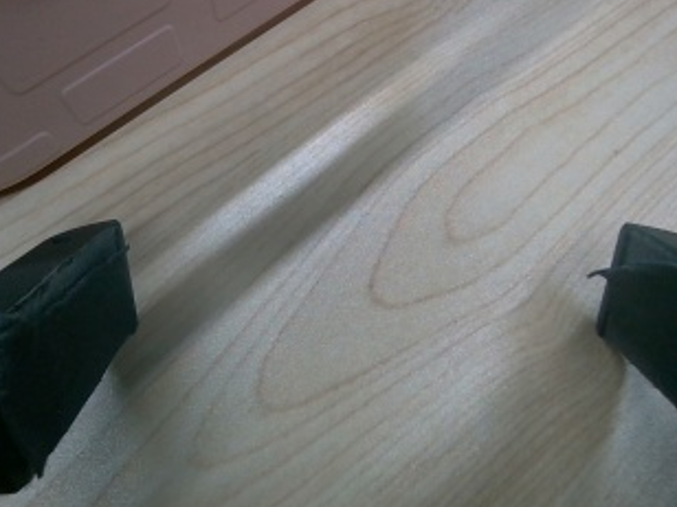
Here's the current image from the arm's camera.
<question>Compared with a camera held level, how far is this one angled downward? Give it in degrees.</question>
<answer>68°</answer>
